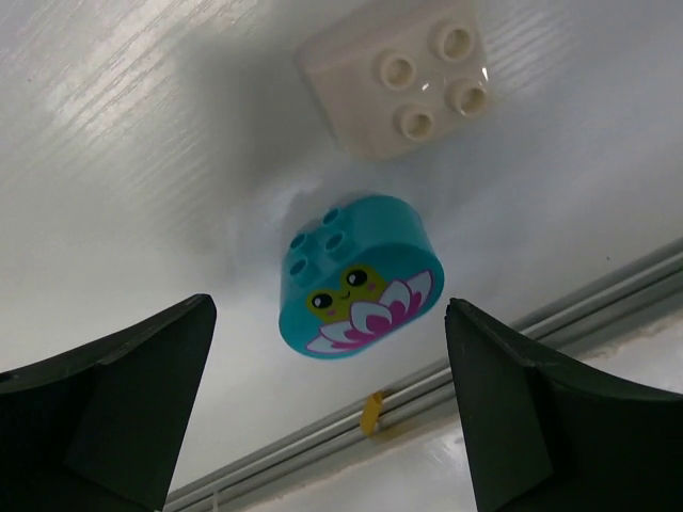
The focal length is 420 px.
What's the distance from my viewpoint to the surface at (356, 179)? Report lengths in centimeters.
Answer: Around 15.1 centimeters.
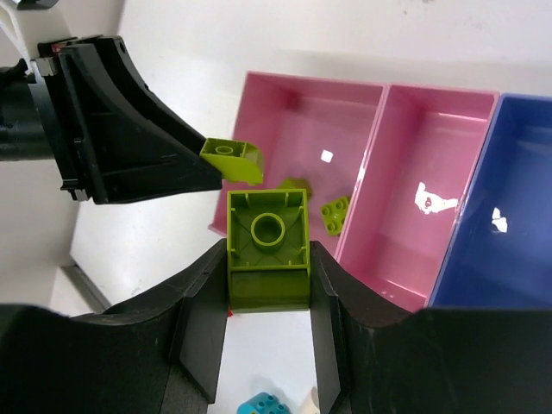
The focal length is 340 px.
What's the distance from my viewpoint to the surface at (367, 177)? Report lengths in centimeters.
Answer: Around 26.5 centimeters.
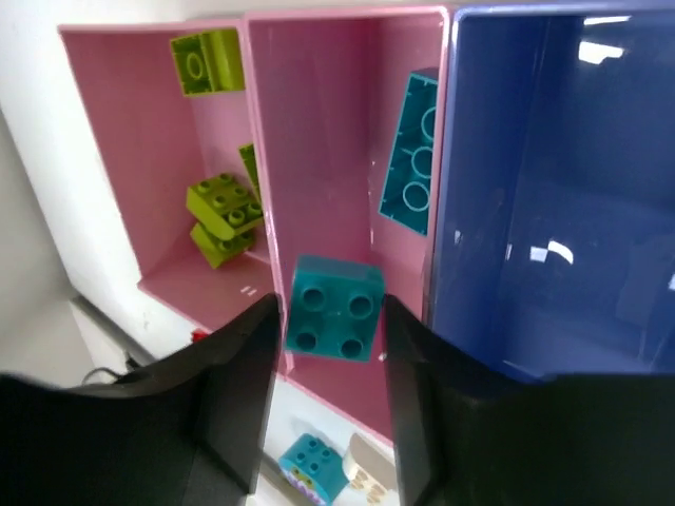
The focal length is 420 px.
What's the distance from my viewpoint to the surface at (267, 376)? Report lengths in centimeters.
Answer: Around 11.5 centimeters.
